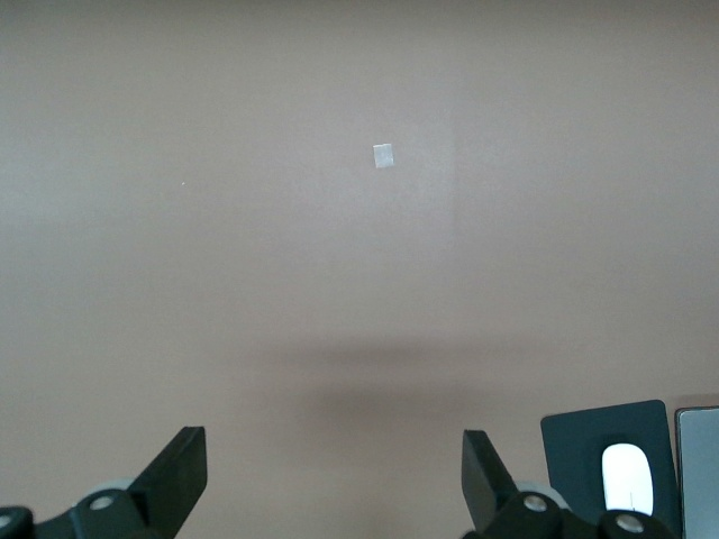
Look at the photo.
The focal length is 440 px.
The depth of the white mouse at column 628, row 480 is fifty-six centimetres.
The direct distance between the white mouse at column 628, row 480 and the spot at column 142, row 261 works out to seventy-two centimetres.
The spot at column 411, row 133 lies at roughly fifty-seven centimetres from the camera.
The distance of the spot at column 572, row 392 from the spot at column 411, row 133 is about forty centimetres.
